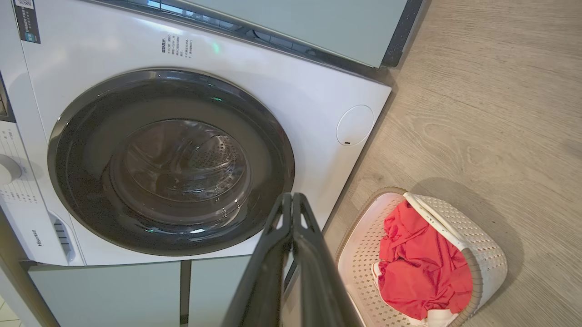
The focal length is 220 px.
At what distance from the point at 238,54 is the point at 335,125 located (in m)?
0.279

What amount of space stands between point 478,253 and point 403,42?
491 millimetres

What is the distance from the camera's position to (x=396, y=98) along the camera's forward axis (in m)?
0.582

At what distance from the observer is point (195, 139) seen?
50.1cm

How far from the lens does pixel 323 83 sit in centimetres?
49.6

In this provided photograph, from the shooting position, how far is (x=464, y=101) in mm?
429

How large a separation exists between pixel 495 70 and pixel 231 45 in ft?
1.568

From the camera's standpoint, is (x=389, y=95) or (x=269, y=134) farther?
(x=389, y=95)

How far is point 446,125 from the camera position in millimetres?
458

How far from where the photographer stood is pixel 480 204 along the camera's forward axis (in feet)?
1.280

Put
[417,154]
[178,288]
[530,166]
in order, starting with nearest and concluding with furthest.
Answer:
[530,166]
[417,154]
[178,288]

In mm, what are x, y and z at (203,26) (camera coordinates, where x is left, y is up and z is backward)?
(151, 239, -390)

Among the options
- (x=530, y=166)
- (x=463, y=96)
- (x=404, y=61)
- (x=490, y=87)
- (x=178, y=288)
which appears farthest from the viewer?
(x=178, y=288)

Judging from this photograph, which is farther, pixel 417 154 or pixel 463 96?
pixel 417 154

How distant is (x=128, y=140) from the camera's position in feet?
1.480

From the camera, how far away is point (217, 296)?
835 mm

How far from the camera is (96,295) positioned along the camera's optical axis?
0.640 meters

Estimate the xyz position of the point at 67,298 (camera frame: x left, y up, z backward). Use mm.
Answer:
(644, -399, -611)

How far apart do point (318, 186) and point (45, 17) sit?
644mm

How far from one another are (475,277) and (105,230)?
68.8 centimetres

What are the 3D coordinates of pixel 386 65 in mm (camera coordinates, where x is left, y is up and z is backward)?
(-245, 241, -556)

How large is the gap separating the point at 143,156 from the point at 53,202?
8.28 inches
